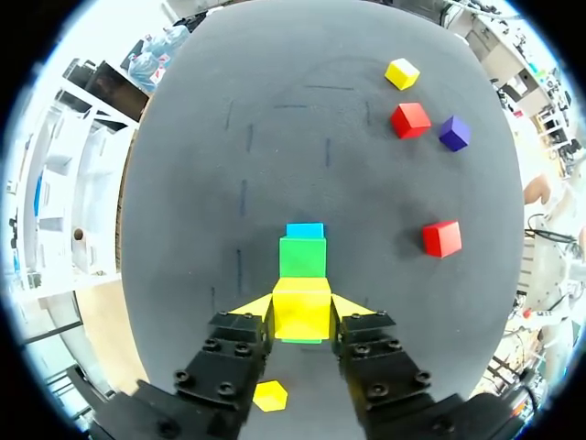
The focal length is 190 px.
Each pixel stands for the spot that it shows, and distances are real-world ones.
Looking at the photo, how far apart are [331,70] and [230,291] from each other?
0.295m

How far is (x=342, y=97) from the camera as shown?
0.187 m

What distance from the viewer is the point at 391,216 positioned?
17.9 cm

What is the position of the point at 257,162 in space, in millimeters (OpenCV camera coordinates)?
(-45, -63, 189)

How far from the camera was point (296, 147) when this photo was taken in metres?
0.187

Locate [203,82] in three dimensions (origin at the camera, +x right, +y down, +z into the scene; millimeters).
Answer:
(-144, -207, 198)

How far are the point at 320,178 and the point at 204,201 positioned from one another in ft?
0.414

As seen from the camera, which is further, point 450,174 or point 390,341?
point 450,174

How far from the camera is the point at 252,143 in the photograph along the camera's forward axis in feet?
0.623

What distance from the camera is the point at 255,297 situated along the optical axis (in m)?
0.184

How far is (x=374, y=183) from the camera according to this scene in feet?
0.595

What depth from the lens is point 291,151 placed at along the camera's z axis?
187 mm

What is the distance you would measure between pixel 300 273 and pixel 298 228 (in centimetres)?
4.3

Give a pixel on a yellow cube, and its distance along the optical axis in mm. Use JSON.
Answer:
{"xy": [302, 313], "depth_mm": 92}

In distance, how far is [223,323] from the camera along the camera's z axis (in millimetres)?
72

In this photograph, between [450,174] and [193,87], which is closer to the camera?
[450,174]

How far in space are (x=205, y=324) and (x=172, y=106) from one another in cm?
30.4

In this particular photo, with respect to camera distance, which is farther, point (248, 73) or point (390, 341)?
point (248, 73)
